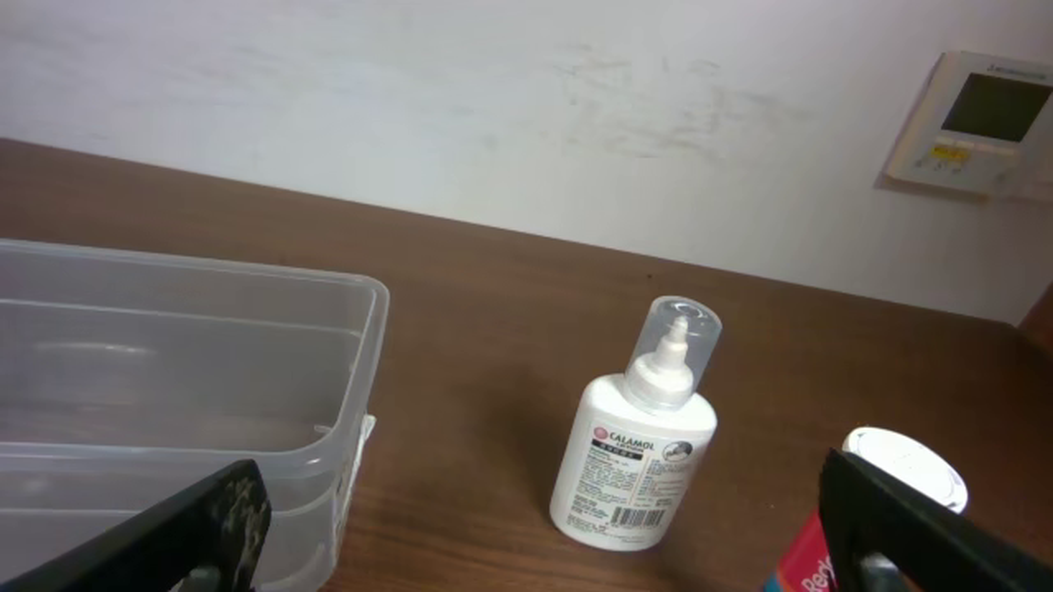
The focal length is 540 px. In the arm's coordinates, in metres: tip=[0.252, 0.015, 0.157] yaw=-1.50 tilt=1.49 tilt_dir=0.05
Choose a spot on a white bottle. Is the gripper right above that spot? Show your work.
White bottle: pixel (645, 421)
Going straight down, the gripper lands: below the image
Gap right in the image ≈ 0.069 m
Gap up in the image ≈ 0.115 m
Image right, in the arm's axes = (cos(yaw), sin(yaw)) = (cos(-1.50), sin(-1.50)) = (0.071, -0.997)
Image up, in the arm's axes = (-sin(yaw), cos(yaw)) = (0.997, 0.071)
Move = gap right × image right + gap up × image up = 0.069 × (0.071, -0.997) + 0.115 × (0.997, 0.071) = (0.120, -0.061) m
Target = tip + move = (0.252, 0.015) + (0.120, -0.061) = (0.372, -0.046) m
Distance to move = √(0.120² + (-0.061)²) = 0.135 m
Lined up (within 0.02 m)? 0.135 ≥ 0.02, so no
